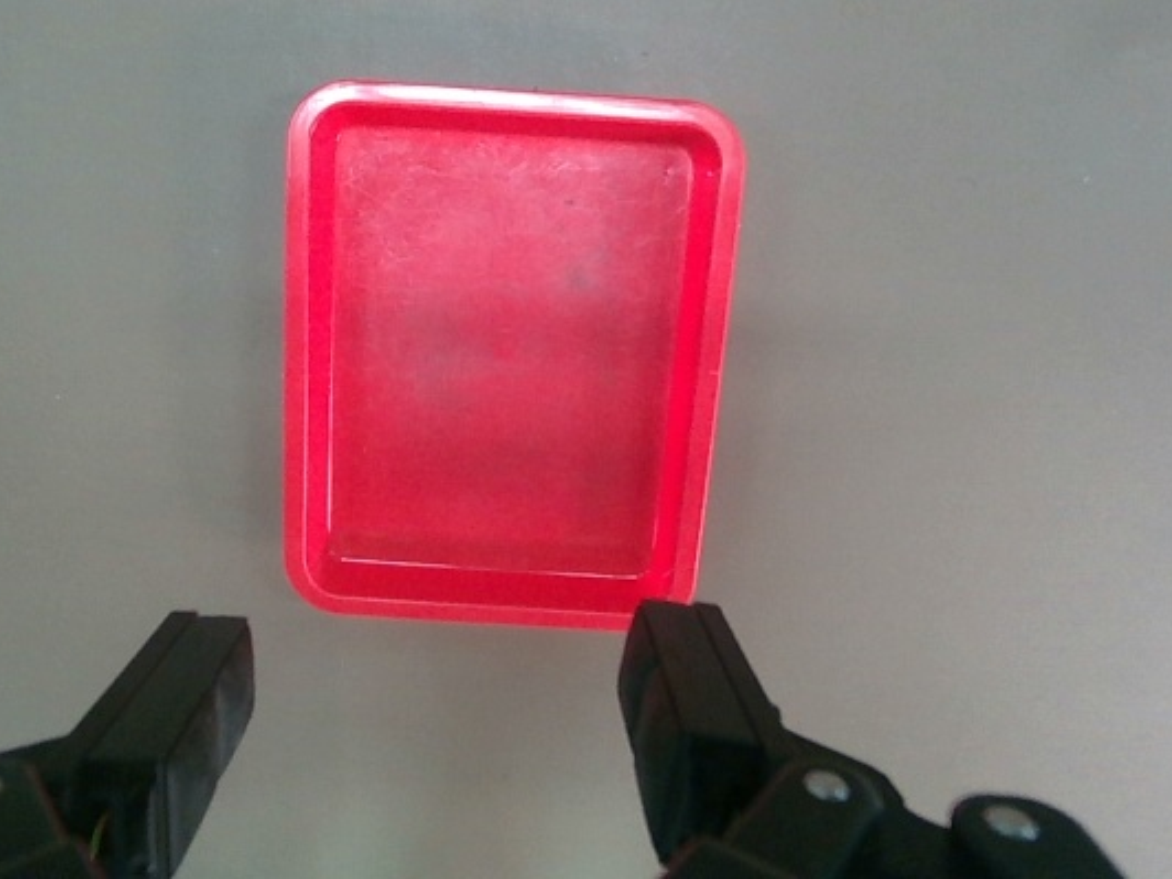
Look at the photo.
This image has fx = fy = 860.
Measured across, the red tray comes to 26.2 cm.
